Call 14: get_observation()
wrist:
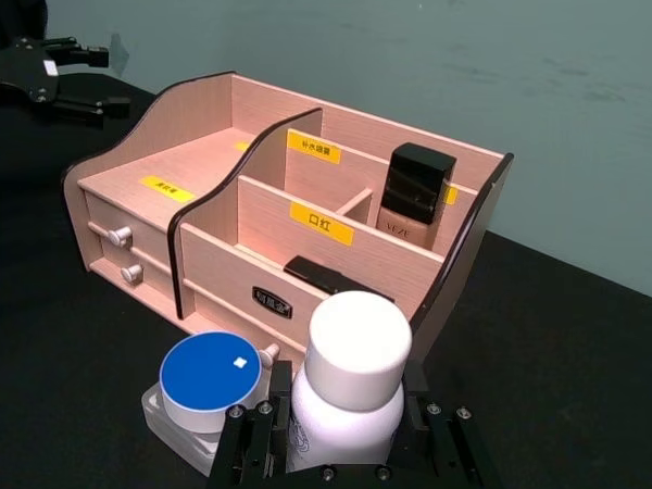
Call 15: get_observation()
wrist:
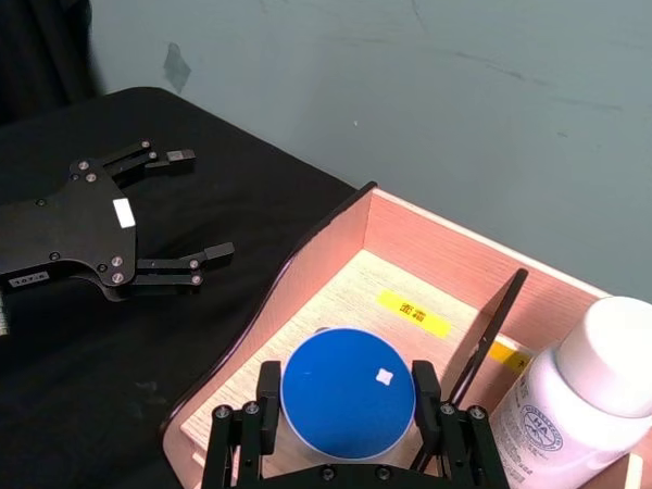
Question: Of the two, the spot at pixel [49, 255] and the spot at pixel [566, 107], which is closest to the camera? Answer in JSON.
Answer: {"estimate": "spot at pixel [49, 255]"}

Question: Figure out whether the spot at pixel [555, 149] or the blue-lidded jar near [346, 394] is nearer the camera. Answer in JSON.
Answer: {"estimate": "blue-lidded jar near [346, 394]"}

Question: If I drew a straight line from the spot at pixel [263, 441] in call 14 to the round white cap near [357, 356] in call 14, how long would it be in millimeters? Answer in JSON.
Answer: {"estimate_mm": 37}

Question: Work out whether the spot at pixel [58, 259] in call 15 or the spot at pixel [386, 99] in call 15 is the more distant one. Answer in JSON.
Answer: {"estimate": "spot at pixel [386, 99] in call 15"}

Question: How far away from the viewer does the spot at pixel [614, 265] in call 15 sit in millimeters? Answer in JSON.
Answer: {"estimate_mm": 375}

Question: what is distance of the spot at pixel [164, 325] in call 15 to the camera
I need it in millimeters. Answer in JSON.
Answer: {"estimate_mm": 358}

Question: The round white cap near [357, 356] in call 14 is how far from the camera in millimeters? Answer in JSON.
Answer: {"estimate_mm": 128}

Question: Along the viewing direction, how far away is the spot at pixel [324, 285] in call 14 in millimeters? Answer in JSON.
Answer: {"estimate_mm": 284}

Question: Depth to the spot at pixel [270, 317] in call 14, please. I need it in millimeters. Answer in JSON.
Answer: {"estimate_mm": 268}

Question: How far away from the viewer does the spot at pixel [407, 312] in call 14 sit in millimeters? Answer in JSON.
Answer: {"estimate_mm": 281}

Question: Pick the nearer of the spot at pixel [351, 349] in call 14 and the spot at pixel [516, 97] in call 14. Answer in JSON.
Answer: {"estimate": "spot at pixel [351, 349] in call 14"}

